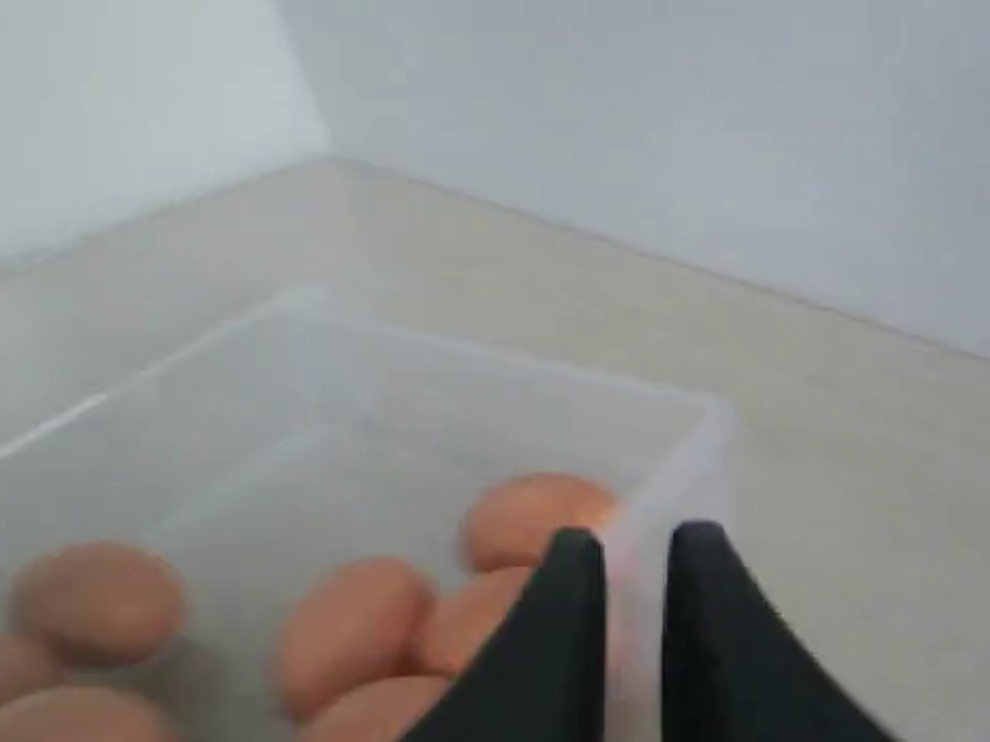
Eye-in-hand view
For the fingertips to be even with the brown egg seen at (x=344, y=636), the arm must advance 14 cm.
From the hand's current position, the brown egg seen at (x=344, y=636) is to the left.
